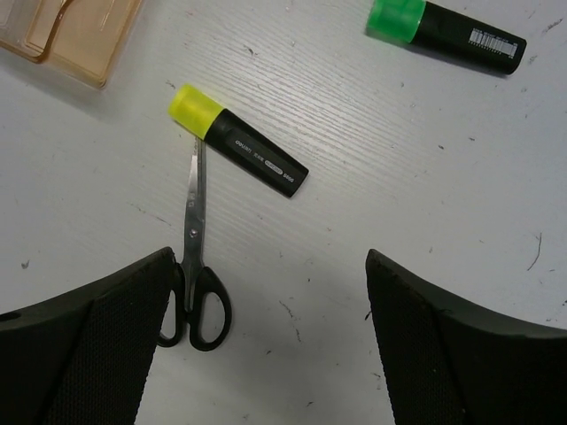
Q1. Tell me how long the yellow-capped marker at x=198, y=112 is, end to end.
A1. 105 millimetres.

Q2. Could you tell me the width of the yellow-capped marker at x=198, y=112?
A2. 25 millimetres.

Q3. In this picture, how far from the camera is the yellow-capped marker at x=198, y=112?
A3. 235 millimetres.

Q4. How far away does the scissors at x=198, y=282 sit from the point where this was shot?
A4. 255 millimetres.

